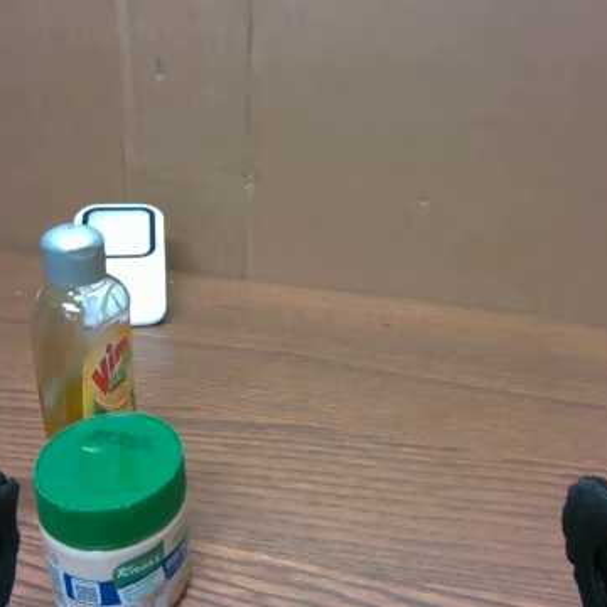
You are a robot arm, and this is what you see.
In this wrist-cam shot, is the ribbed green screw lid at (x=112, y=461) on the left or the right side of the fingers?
left
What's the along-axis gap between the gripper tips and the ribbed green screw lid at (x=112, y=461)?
12.2 centimeters
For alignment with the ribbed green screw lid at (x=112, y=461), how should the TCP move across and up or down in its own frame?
left by 8.7 centimeters; down by 9.7 centimeters
